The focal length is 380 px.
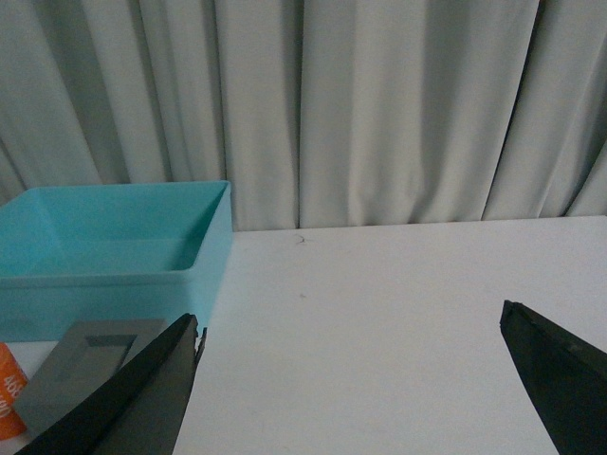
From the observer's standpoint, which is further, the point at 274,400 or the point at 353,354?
the point at 353,354

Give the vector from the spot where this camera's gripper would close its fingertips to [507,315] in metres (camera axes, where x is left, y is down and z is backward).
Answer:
(-0.046, 0.000, 0.001)

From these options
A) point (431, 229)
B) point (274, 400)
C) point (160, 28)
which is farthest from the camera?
point (431, 229)

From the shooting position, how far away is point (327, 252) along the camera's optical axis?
0.585 meters

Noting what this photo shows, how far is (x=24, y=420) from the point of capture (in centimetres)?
31.9

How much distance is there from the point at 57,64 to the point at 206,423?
0.475 meters

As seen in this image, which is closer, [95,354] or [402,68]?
[95,354]

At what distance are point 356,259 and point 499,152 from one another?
265 millimetres

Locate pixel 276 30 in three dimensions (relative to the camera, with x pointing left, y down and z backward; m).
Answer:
(0.034, -0.248, -0.462)

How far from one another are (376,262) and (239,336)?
0.232 metres

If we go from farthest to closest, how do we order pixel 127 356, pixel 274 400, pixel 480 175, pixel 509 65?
pixel 480 175 → pixel 509 65 → pixel 274 400 → pixel 127 356

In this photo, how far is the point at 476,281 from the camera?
0.522 m

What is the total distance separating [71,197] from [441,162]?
56.0cm

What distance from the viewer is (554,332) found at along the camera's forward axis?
8.3cm

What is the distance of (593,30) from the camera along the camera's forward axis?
46.4 centimetres

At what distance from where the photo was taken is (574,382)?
2.99 inches

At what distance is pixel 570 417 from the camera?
0.256 ft

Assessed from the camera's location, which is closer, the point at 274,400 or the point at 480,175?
the point at 274,400

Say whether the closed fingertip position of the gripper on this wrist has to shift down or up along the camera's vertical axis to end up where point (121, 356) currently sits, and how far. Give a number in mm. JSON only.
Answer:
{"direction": "down", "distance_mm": 92}

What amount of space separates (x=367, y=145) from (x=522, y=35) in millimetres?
231

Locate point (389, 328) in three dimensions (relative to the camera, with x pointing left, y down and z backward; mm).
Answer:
(-101, 114, -447)

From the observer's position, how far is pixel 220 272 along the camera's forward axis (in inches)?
20.20

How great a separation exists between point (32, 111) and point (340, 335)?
501mm

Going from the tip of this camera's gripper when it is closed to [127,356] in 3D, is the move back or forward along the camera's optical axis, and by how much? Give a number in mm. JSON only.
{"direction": "forward", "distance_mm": 226}

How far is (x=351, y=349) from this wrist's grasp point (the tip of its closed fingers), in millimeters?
343

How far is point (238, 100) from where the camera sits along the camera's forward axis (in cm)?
49.6

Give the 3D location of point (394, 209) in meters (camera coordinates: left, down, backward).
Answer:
(-0.147, -0.038, -0.615)
